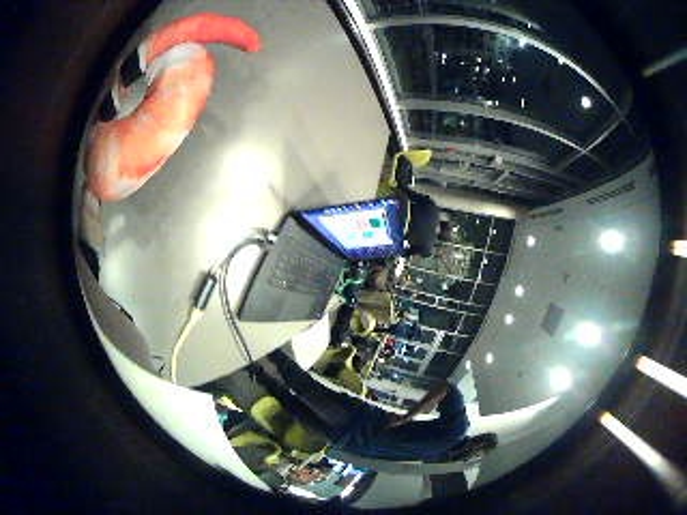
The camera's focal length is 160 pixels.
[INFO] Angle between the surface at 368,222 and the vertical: 22°
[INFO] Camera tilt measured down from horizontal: 25°
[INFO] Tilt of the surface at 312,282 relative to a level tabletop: 0°
